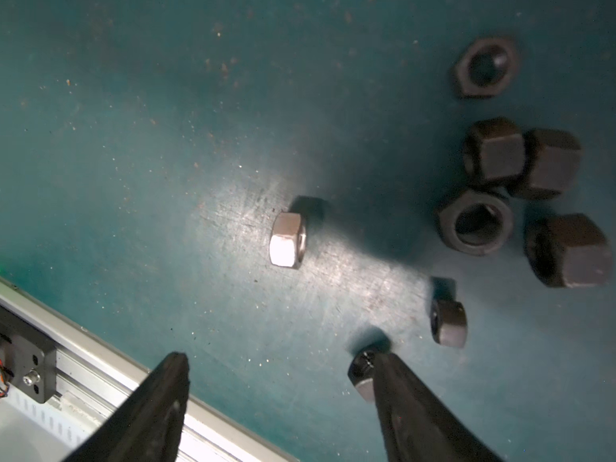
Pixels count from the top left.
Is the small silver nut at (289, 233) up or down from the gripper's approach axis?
Move up.
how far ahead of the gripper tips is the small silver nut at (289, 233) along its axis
4.5 centimeters in the pointing direction.
